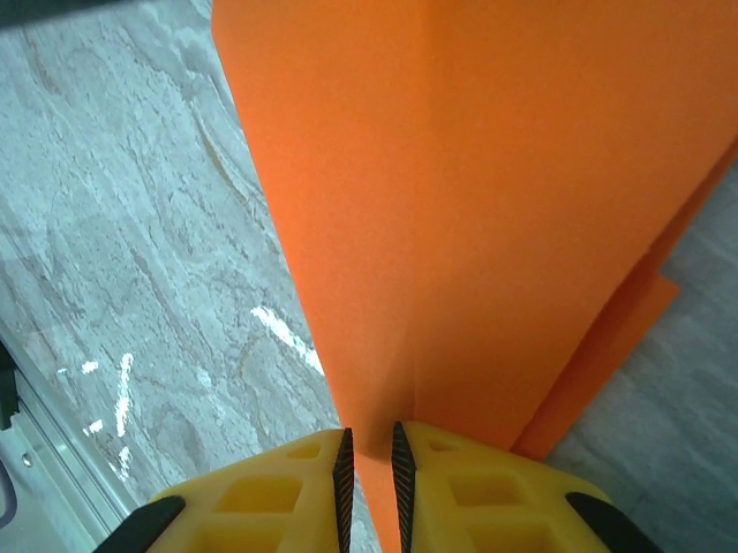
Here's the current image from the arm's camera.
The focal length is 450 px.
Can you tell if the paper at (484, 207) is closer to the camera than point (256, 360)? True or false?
True
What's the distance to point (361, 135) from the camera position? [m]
Roughly 0.080 meters
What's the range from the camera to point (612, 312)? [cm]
Roughly 6.3 centimeters
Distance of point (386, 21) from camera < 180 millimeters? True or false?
True
